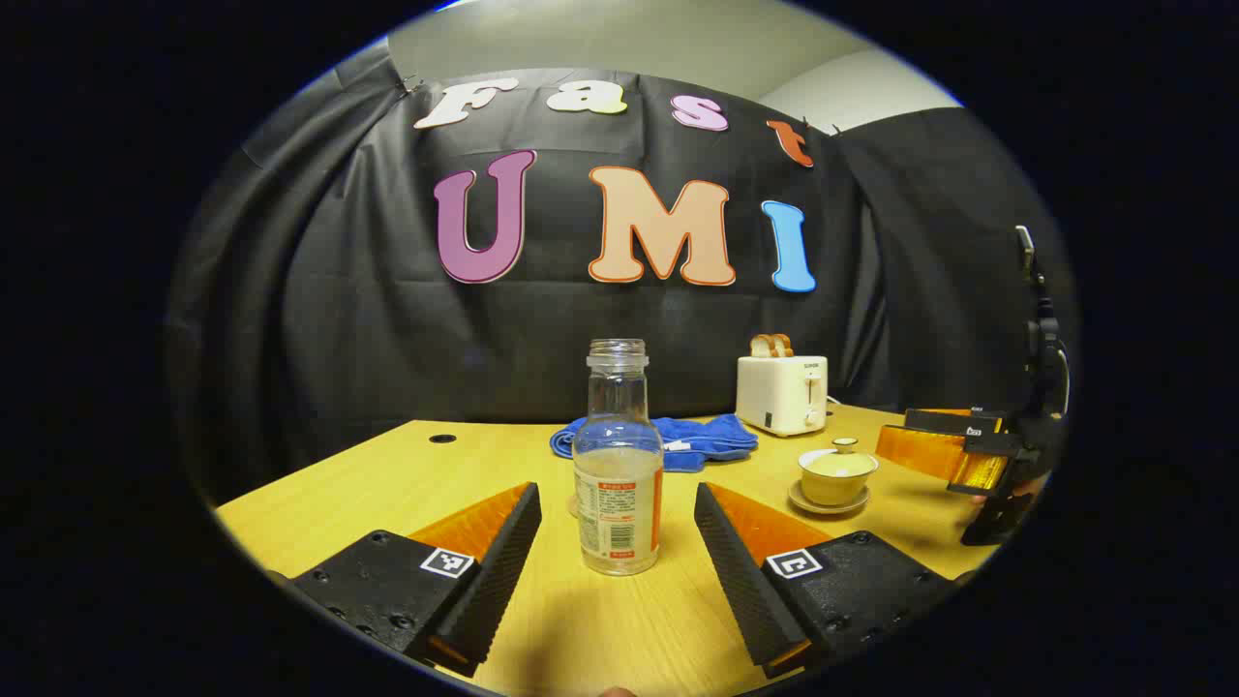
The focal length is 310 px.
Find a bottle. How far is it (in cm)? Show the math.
Position in the image: (617, 443)
Edge pixels: (573, 457), (662, 457)
Size in the image = 662 - 573 = 89 px
Actual size ≈ 5.2 cm
Distance = focal length × actual size / size in the image = 310 × 5.2 / 89 = 18.1 cm
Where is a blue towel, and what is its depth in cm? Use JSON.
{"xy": [694, 441], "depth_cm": 42.7}
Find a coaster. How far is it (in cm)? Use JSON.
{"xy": [798, 497], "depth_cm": 23.5}
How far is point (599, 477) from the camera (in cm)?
16.6
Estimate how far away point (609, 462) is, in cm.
16.5
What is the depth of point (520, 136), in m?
0.541
